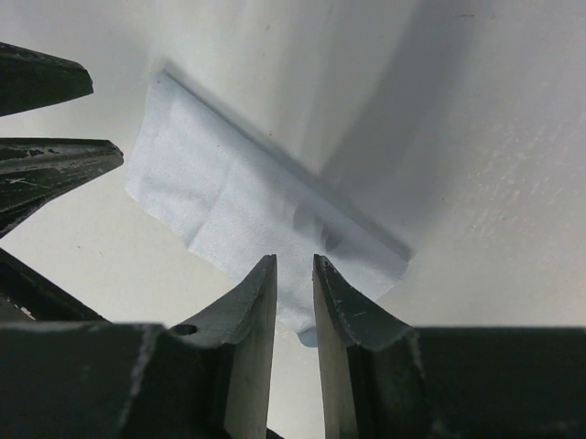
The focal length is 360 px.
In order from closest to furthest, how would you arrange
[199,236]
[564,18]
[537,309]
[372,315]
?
[372,315], [564,18], [537,309], [199,236]

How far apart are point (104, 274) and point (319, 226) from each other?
15.0 centimetres

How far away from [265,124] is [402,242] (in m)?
0.075

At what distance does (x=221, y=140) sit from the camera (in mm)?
160

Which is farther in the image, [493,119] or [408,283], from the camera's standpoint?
[408,283]

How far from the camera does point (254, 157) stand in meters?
0.157

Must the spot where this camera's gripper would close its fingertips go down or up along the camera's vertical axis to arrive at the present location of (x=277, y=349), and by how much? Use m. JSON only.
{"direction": "down", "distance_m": 0.052}

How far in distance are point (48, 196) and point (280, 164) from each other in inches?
3.39

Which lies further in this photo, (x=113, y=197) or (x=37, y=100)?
(x=113, y=197)

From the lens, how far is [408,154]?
13.4 centimetres

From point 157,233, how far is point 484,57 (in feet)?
0.555

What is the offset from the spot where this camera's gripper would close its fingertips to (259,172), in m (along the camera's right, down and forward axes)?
(-0.015, -0.039, 0.009)

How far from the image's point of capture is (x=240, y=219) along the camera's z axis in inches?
6.71

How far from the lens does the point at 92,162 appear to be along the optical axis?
11.8 cm

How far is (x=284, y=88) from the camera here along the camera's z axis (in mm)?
143

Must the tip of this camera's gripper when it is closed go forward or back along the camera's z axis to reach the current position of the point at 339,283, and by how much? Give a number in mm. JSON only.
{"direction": "back", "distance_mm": 41}

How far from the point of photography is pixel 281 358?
19.2 centimetres

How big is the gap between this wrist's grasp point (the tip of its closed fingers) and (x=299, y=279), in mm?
23

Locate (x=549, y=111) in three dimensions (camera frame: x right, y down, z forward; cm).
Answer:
(8.1, -3.6, 11.4)

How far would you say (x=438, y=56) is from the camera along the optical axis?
120 millimetres

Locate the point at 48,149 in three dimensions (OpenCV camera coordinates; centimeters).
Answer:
(-7.3, -2.1, 10.4)

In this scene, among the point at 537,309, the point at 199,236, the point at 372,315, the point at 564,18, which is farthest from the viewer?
the point at 199,236

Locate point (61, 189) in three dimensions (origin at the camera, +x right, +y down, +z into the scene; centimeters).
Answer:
(-8.1, -1.1, 12.2)

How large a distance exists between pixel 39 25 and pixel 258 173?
13.6 centimetres

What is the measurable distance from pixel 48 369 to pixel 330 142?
125mm

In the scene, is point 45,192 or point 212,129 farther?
point 212,129

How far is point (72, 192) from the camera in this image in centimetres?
20.9
